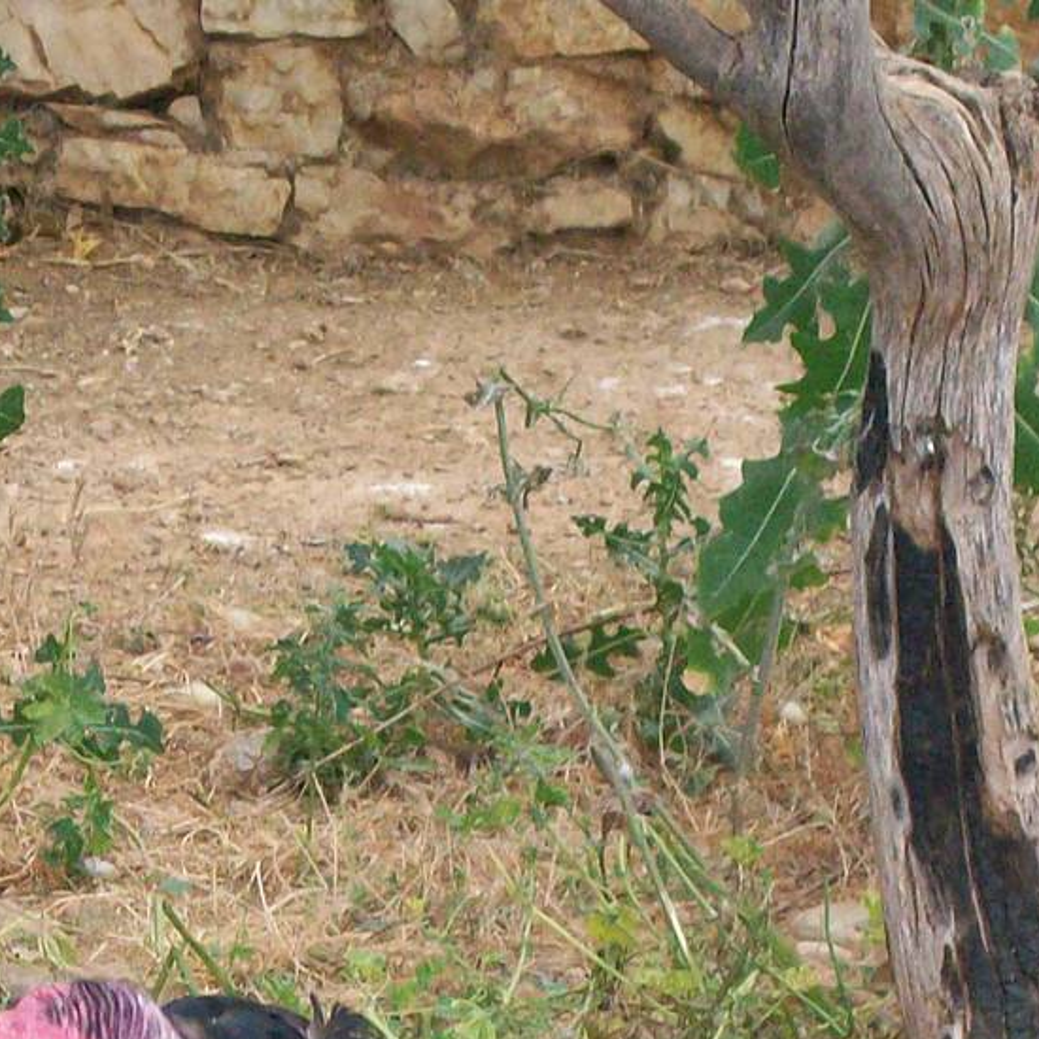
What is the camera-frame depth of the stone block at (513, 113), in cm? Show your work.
Edge pixels: (352, 122), (645, 119)
Physical span across the view ≈ 31.7 cm
Apparent span = √((645 - 352)² + (122 - 119)²) = 293 px
Focal length ≈ 7600 px
Depth = focal length × physical span / apparent span = 7600 × 31.7 / 293 = 822.3 cm
